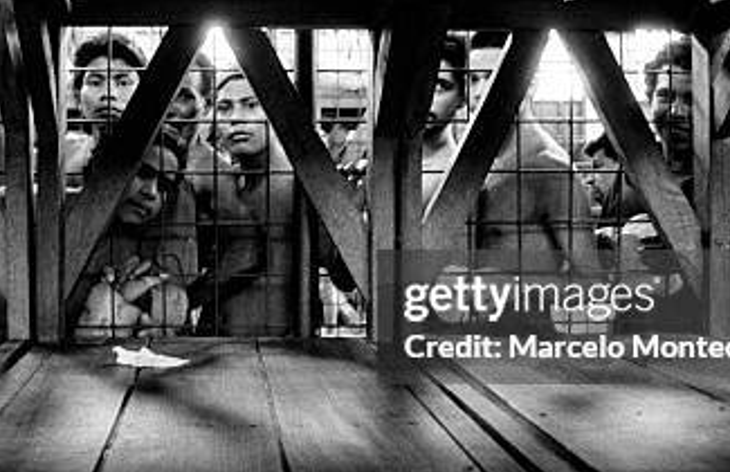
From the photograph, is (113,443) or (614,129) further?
(614,129)

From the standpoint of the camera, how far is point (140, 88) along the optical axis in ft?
13.5

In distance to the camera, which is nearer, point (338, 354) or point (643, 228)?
point (338, 354)

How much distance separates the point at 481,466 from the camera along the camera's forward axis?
276 centimetres

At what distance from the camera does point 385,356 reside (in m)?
4.26

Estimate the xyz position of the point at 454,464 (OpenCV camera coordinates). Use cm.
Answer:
(25, 65, 278)

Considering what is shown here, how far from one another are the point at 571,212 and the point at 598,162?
1510 millimetres

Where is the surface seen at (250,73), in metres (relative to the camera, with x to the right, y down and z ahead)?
(-0.52, -0.75, 4.24)

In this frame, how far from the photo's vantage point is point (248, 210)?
5434 millimetres

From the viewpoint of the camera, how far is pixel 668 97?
19.9 feet

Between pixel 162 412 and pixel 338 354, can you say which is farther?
pixel 338 354

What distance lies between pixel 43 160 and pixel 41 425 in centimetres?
158

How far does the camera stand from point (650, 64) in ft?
22.3

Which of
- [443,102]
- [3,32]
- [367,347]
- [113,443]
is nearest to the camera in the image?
[113,443]

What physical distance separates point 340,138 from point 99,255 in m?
2.02

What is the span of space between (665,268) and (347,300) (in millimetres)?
2488

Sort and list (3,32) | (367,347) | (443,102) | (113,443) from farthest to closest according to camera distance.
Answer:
(443,102), (367,347), (3,32), (113,443)

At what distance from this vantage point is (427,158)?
6010 millimetres

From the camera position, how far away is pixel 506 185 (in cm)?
578

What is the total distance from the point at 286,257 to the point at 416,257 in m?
1.18

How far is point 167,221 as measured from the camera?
210 inches

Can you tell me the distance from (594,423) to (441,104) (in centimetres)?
326

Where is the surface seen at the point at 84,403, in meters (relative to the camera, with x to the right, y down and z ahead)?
(-1.00, 0.60, 3.30)
